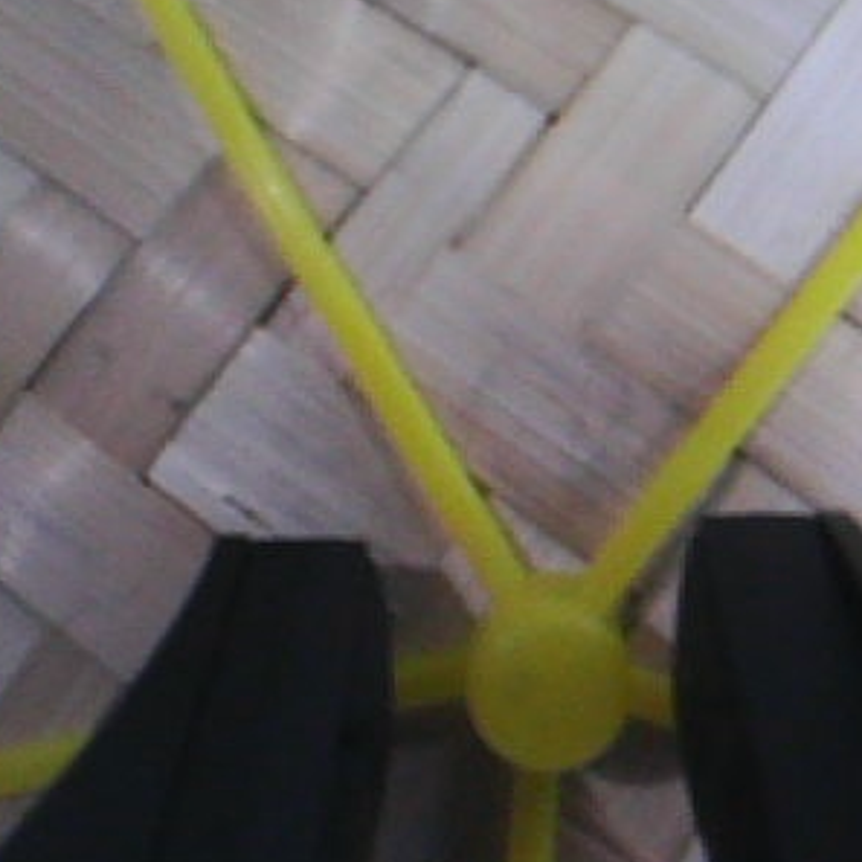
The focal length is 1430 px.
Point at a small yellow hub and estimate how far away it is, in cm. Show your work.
Location: (549, 668)
Edges: (545, 576), (545, 770)
Span in pixels = 770 − 576 = 194 px
True span ≈ 1.6 cm
Distance = focal length × true span ÷ span in pixels = 1430 × 1.6 ÷ 194 = 11.8 cm
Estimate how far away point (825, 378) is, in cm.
13.5
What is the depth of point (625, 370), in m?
0.133
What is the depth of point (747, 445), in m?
0.132
